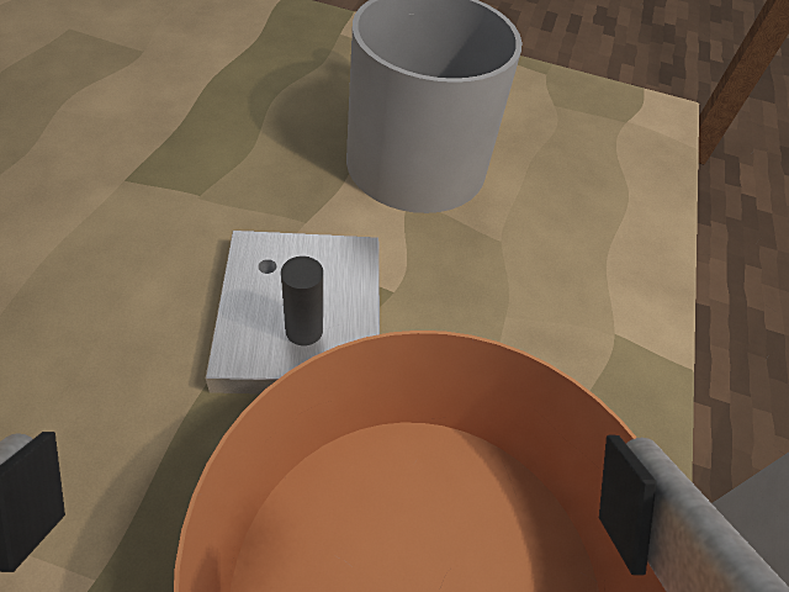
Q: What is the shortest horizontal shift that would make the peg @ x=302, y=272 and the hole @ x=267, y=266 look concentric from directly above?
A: 4.3 cm
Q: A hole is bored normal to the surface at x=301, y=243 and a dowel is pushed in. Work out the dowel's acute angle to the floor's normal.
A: 0 degrees
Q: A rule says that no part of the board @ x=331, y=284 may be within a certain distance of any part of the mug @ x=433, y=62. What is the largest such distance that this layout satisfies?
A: 3.7 cm
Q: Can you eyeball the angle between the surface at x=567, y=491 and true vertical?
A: 6 degrees
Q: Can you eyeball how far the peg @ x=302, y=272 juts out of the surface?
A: 4.3 cm
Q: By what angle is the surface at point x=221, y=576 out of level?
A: 84 degrees
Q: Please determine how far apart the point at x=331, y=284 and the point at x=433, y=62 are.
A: 16.5 cm
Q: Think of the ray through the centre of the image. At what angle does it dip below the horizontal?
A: 52 degrees
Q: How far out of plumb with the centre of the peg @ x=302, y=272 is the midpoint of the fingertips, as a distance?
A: 12.0 cm
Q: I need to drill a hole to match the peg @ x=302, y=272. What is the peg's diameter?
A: 1.8 cm
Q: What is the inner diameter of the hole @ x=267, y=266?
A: 0.9 cm
